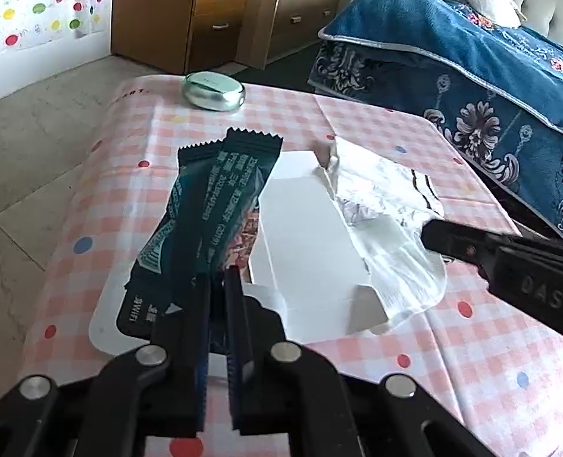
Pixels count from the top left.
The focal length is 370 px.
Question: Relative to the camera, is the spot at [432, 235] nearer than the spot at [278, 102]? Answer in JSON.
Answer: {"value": true}

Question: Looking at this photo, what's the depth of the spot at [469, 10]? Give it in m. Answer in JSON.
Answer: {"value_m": 1.608}

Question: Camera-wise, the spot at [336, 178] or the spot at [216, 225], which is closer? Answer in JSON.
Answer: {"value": "spot at [216, 225]"}

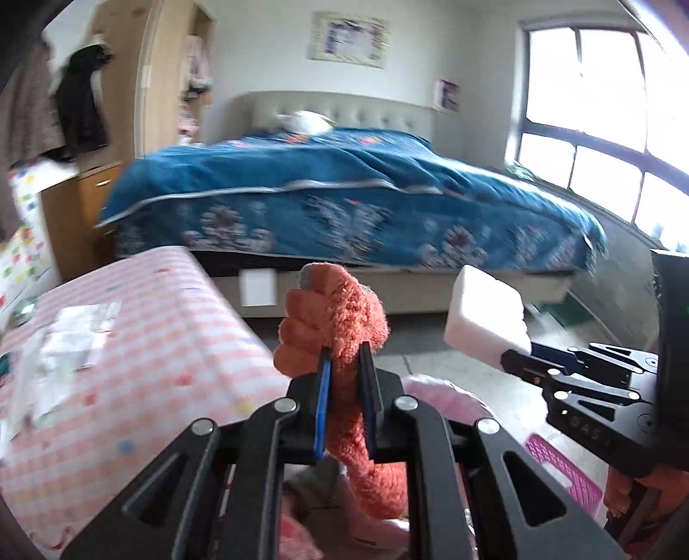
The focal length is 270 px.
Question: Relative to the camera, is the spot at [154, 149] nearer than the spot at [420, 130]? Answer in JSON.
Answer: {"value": true}

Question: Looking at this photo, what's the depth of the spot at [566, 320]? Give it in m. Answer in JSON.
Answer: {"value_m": 1.089}

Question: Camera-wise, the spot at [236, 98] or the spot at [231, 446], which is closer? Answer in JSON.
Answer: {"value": "spot at [231, 446]"}

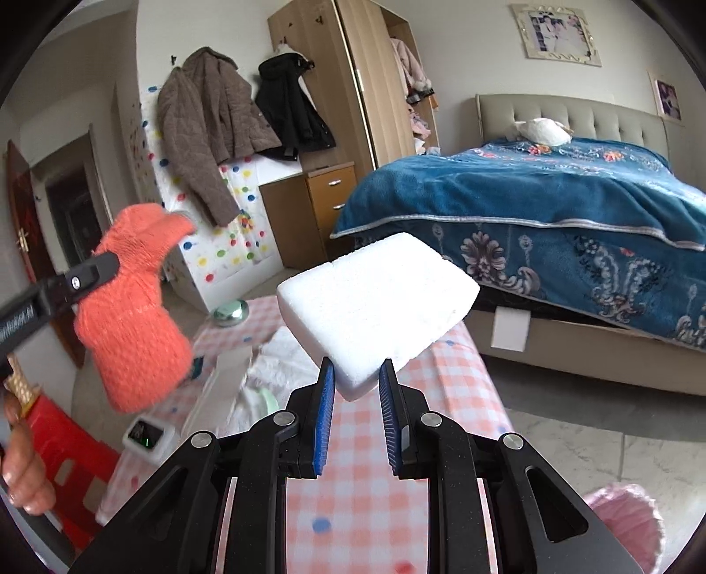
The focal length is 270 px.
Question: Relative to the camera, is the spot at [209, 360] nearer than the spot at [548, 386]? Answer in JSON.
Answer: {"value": true}

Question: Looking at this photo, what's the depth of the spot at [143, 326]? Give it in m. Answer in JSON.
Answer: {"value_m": 0.119}

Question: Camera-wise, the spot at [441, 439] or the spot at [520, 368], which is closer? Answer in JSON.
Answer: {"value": "spot at [441, 439]"}

